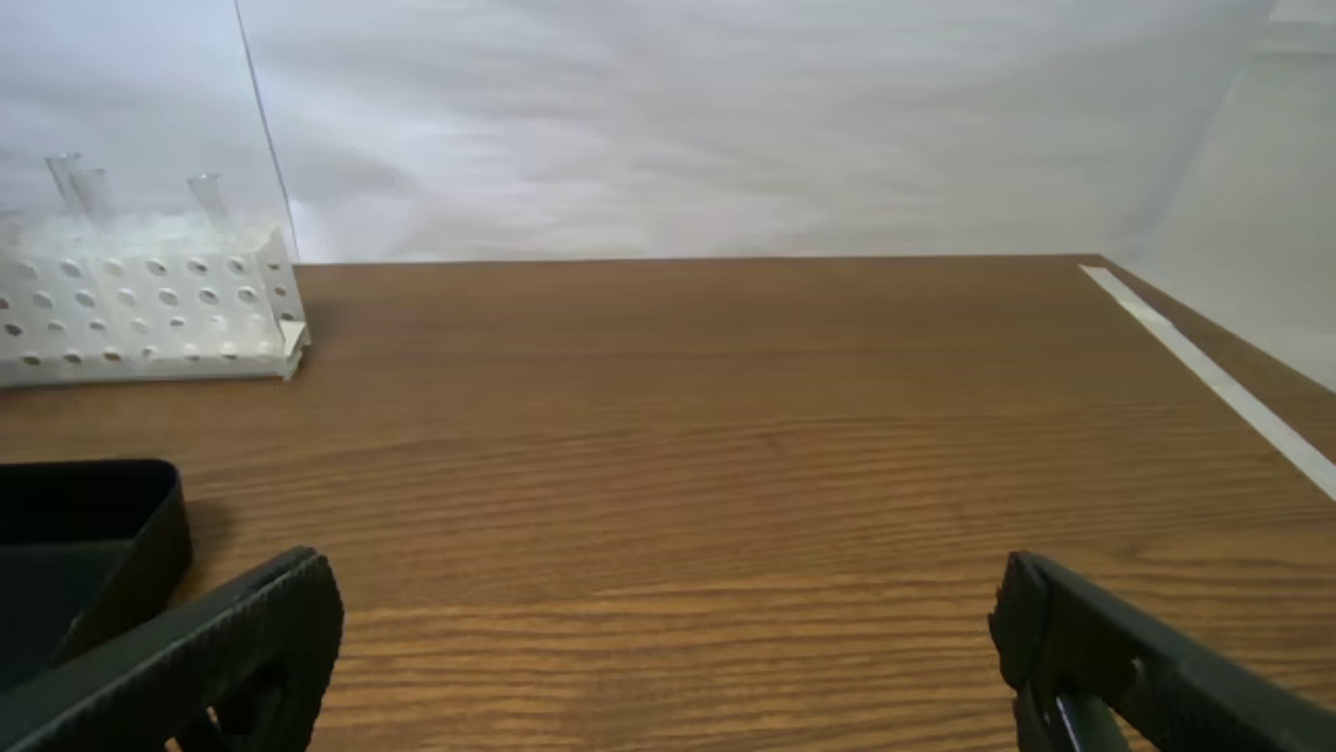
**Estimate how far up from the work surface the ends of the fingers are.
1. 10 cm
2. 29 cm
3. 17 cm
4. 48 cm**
3

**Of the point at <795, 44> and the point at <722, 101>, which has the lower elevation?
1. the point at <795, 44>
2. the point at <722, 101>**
2

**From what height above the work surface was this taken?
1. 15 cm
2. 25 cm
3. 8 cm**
2

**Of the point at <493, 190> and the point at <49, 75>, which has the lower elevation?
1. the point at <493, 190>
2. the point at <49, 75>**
1

